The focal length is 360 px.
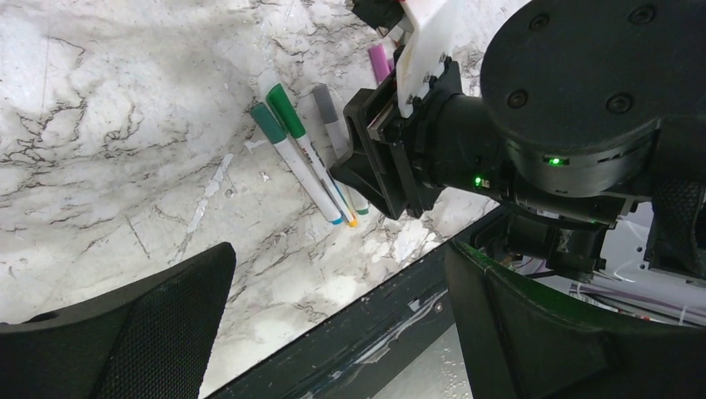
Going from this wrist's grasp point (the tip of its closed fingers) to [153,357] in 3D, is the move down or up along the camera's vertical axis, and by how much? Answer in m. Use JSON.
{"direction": "down", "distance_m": 0.019}

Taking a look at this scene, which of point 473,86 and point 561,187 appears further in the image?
point 473,86

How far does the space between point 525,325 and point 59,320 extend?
9.7cm

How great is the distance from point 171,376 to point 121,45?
19.6 cm

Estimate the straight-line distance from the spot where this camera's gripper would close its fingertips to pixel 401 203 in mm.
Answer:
117

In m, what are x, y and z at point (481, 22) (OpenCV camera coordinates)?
(0.148, -0.215, 0.424)

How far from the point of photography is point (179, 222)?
24.3cm

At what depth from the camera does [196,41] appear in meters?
0.231

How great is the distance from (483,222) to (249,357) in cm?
34.5

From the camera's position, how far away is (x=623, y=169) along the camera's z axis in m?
0.119

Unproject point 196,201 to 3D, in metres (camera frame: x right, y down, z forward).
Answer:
(-0.110, -0.002, 0.247)

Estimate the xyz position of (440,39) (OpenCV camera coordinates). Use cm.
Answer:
(4.3, -8.5, 18.5)

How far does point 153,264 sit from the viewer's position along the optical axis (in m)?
0.237

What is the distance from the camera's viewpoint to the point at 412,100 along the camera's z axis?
195 mm

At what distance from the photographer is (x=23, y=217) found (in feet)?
0.627

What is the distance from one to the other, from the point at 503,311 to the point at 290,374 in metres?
0.283

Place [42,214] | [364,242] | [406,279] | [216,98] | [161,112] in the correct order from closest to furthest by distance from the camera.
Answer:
[42,214] < [161,112] < [216,98] < [364,242] < [406,279]

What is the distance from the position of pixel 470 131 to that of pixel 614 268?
1.101ft

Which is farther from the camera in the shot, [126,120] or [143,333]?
[126,120]

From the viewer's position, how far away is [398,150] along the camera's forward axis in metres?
0.202

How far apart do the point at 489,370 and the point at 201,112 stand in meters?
0.226

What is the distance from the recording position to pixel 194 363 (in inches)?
4.31

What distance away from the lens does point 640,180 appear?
13.3cm

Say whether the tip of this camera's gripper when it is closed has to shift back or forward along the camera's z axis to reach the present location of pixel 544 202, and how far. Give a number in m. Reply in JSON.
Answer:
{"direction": "forward", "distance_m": 0.032}

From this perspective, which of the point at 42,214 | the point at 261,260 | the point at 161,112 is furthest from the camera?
the point at 261,260

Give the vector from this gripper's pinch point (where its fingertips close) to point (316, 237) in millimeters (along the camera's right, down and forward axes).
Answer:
(-28, 11, 171)

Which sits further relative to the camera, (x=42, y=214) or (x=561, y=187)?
(x=42, y=214)
